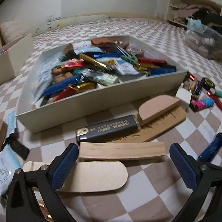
The span of the dark lighter at x=109, y=131 from edge to edge is 2.3 cm.
Tip to tip, the dark lighter at x=109, y=131 measures about 7.9 cm.
The z-distance from the camera to the wooden block at x=122, y=151 is 11.1 cm.
